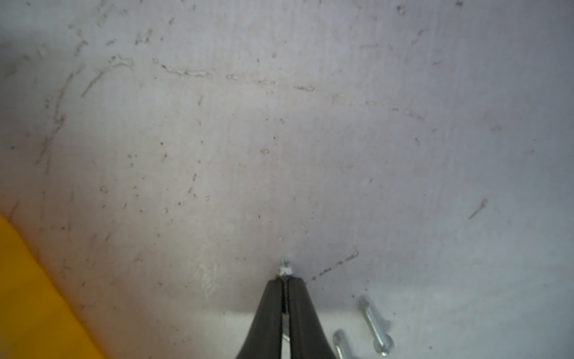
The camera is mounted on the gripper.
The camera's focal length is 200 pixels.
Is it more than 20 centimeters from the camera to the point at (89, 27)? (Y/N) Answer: N.
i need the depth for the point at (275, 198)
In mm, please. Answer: Close to 96 millimeters.
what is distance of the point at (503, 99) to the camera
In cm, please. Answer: Close to 9.4 centimeters.
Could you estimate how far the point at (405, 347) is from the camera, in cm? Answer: 10.9 centimeters.
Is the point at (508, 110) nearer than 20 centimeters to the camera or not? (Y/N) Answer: Y.
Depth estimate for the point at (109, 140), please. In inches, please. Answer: It's 3.5 inches away.
